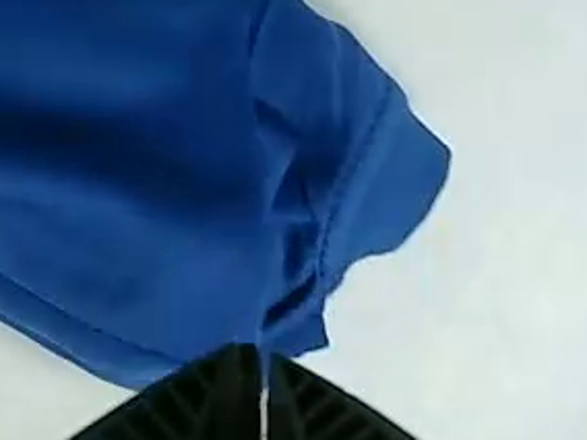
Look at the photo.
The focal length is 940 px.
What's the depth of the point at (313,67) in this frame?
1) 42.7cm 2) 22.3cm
2
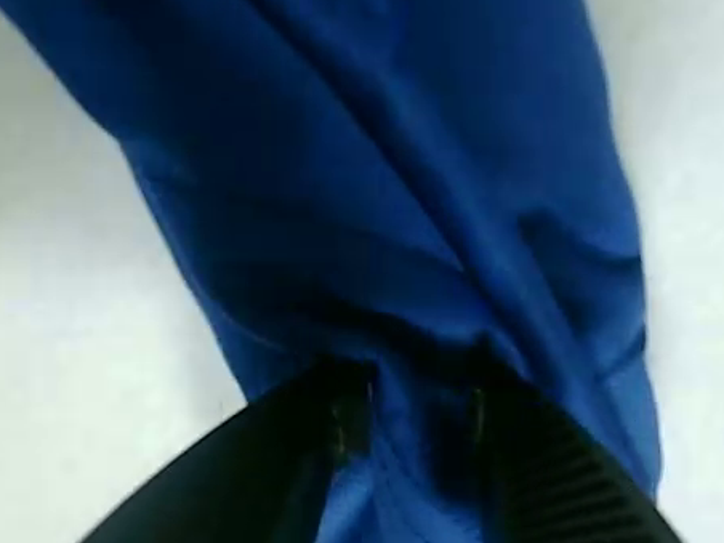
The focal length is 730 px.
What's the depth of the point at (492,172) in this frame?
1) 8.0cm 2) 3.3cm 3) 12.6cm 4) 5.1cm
3
